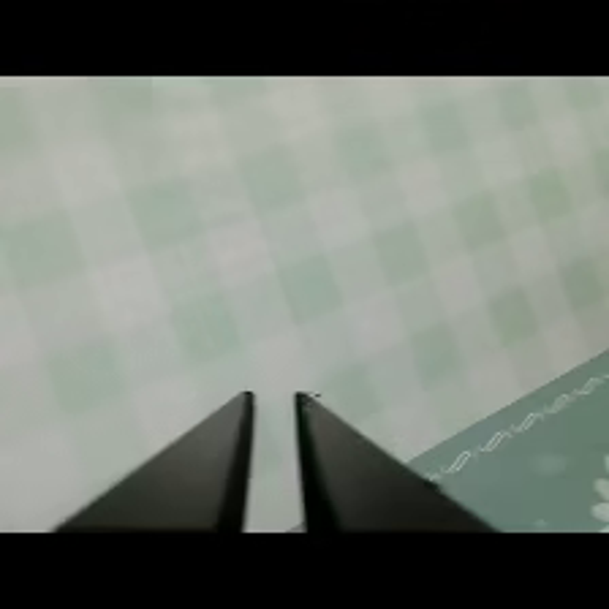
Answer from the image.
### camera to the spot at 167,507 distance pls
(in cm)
6.7 cm

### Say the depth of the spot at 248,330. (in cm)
42.3 cm

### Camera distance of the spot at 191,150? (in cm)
42.9 cm

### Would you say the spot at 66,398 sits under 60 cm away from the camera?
yes

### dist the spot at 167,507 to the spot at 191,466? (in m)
0.011 m

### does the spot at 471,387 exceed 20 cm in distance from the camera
yes

